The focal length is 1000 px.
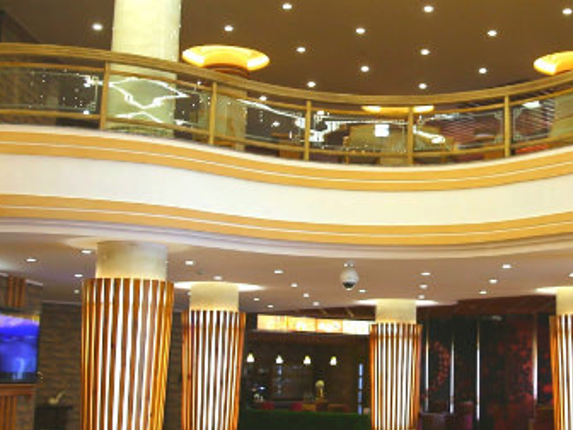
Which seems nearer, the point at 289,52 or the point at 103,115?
the point at 103,115

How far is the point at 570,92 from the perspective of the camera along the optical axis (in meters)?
11.2

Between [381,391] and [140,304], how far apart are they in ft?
26.0

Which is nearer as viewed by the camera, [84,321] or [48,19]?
[84,321]

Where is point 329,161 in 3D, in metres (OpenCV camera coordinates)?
(0.55, -0.66, 12.32)

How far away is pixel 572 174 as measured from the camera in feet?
35.6

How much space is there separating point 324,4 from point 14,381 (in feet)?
25.2

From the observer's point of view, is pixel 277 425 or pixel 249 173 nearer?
pixel 249 173

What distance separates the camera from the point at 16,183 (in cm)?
1095

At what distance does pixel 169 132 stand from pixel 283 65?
370 inches

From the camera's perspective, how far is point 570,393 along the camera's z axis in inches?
603

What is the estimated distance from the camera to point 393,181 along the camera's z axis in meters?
12.1

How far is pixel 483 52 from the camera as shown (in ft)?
62.2

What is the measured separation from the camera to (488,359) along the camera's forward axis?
2538 cm

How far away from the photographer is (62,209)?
10.9 metres

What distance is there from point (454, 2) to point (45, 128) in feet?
25.8

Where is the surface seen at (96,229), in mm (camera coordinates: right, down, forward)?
(-1997, 149, 11166)

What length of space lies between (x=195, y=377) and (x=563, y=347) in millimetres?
5854

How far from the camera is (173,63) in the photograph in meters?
11.6

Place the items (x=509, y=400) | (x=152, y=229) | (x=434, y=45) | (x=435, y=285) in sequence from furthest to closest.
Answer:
(x=509, y=400), (x=434, y=45), (x=435, y=285), (x=152, y=229)

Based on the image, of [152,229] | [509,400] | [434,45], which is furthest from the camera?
[509,400]

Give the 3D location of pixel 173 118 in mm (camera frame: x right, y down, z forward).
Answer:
(-1256, -1099, 11652)

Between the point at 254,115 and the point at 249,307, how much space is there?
9.96 meters
